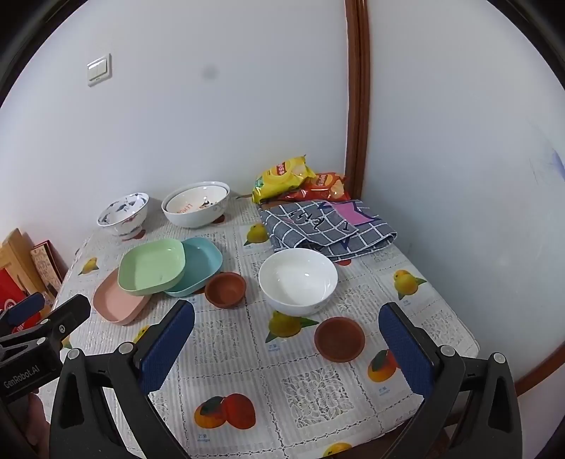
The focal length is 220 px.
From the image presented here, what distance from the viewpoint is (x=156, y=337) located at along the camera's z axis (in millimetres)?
71

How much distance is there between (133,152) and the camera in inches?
19.71

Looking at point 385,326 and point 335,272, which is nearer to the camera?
point 385,326

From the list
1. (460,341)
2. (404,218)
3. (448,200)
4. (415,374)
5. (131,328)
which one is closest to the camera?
(415,374)

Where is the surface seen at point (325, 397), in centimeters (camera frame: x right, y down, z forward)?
(5.0, 20.3, 22.7)

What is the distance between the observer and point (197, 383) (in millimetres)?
237

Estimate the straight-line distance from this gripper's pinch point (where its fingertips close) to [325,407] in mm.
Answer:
202

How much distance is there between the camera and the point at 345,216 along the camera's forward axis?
0.497 meters

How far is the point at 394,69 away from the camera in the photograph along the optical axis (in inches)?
16.09

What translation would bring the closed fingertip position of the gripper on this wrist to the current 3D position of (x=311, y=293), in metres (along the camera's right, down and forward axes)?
(0.041, 0.055, 0.238)

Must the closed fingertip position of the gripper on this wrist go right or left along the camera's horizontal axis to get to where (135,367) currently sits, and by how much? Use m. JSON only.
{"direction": "left", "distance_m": 0.056}

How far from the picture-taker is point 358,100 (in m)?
0.575

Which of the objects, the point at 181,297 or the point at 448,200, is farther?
the point at 448,200

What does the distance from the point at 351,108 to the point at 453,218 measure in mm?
472

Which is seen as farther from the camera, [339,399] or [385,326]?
[339,399]

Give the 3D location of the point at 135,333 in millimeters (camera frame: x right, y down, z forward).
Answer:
(-264, 162, 288)

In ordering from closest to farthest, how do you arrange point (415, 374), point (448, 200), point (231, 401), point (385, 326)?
point (415, 374), point (385, 326), point (231, 401), point (448, 200)

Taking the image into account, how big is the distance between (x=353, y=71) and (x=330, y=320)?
710 millimetres

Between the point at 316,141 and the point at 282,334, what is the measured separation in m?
0.602

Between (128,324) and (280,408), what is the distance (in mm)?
302

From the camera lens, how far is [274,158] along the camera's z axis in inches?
26.11

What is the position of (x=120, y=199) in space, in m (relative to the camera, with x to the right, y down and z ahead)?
(-0.531, -0.133, 0.536)

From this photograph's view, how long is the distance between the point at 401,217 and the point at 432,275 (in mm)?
192

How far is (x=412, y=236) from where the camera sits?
1.798 feet

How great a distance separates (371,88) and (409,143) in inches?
9.51

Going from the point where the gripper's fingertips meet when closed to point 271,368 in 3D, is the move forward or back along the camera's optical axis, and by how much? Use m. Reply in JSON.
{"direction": "forward", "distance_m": 0.134}

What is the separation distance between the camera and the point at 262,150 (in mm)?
638
